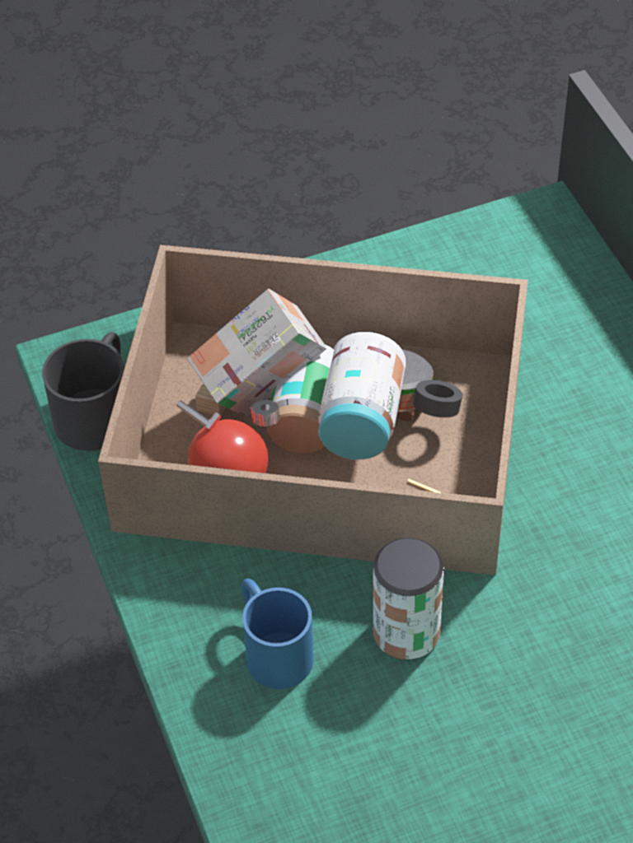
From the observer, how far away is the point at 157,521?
73.39 inches

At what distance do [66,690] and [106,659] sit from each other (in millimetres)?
73

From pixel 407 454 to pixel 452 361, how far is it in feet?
0.461

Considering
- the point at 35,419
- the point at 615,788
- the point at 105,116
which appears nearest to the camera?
the point at 615,788

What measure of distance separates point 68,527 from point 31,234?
24.83 inches

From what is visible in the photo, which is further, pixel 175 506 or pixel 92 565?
pixel 92 565

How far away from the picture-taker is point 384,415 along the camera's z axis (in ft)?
5.967

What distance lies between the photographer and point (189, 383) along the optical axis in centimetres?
201.1

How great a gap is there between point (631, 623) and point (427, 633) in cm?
21.3

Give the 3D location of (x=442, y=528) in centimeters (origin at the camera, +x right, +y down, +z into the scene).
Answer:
(12.4, 10.6, 179.8)

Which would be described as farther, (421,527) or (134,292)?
(134,292)

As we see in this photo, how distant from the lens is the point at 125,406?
73.29 inches

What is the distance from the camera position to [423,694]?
5.779 feet

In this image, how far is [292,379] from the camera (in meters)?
1.919

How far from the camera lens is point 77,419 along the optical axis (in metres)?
1.916

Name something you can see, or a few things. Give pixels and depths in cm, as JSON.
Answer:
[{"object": "mug", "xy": [277, 626], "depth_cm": 179.7}, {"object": "can", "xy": [407, 598], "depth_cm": 169.6}]

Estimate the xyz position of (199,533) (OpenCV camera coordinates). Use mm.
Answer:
(-120, 115, 1869)

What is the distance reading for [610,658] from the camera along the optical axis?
178.2 centimetres
